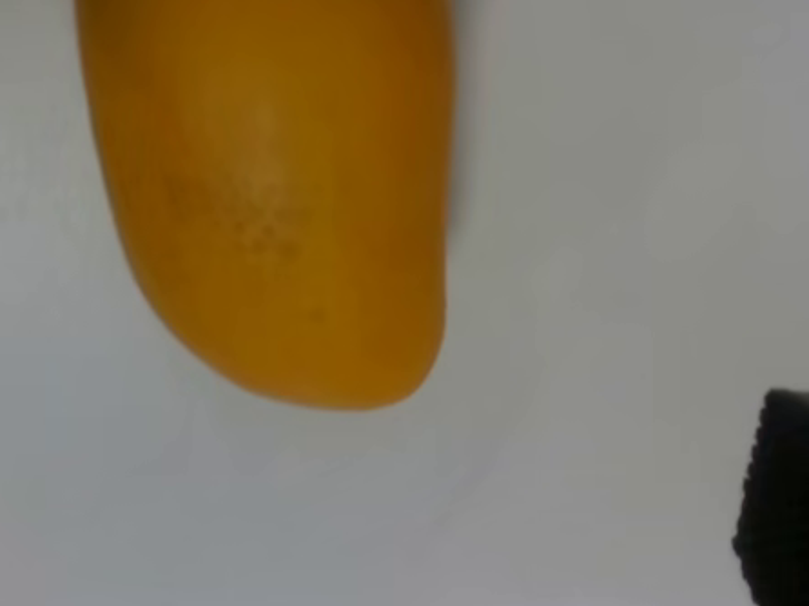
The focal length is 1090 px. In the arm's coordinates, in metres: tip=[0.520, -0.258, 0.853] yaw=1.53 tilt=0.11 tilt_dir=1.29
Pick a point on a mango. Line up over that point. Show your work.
Mango: at (263, 84)
Spot straight below the gripper: (261, 235)
Error right in the image ≈ 0.001 m
Error up in the image ≈ 0.025 m
Image right, in the arm's axes = (cos(yaw), sin(yaw)) = (cos(1.53), sin(1.53)) = (0.041, 0.999)
Image up, in the arm's axes = (-sin(yaw), cos(yaw)) = (-0.999, 0.041)
Move = error right × image right + error up × image up = 0.001 × (0.041, 0.999) + 0.025 × (-0.999, 0.041) = (-0.025, 0.002) m
Goal = tip + move = (0.520, -0.258) + (-0.025, 0.002) = (0.495, -0.256) m
Length of the move = √((-0.025)² + 0.002²) = 0.025 m
Lined up before the move (within 0.02 m)? 0.025 ≥ 0.02, so no
